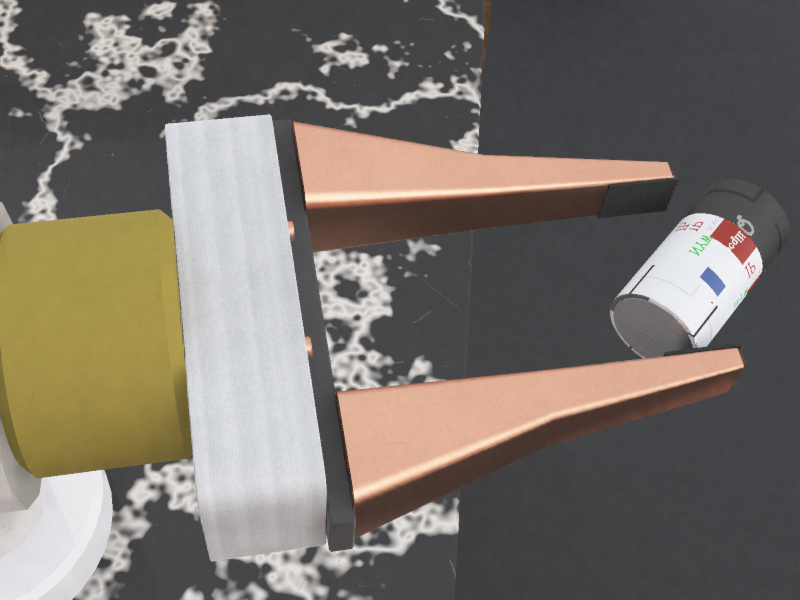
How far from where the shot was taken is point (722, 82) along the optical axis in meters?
2.117

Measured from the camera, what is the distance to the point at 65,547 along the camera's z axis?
1.859 feet

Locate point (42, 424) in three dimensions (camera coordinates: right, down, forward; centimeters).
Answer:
(-8.0, 2.8, 25.6)

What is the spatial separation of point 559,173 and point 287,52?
0.542 meters

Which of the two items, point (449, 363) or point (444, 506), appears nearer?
point (444, 506)

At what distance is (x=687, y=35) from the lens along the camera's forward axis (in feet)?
7.173

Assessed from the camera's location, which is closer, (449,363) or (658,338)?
(658,338)

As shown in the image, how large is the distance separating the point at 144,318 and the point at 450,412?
7.3 cm

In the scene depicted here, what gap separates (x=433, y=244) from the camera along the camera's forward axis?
28.50 inches

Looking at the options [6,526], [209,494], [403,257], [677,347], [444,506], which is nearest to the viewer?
[209,494]

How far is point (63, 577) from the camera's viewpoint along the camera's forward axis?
1.845 feet

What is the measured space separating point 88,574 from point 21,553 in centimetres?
3.8

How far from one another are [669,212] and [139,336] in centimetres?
176.6

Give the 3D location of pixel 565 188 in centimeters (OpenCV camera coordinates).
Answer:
(4.5, -3.0, 31.0)

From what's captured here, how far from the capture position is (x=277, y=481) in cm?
24.7

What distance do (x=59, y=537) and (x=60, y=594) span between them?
28 millimetres

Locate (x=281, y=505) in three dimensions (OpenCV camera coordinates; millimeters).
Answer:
(-26, 45, 249)

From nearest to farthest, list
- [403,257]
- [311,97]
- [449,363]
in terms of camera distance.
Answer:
[449,363]
[403,257]
[311,97]

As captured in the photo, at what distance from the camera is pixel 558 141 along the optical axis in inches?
79.62

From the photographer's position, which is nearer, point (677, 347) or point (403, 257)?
point (677, 347)

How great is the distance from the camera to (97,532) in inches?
22.90

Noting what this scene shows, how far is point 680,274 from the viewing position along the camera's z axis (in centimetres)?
29.0

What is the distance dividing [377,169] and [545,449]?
1.413 meters
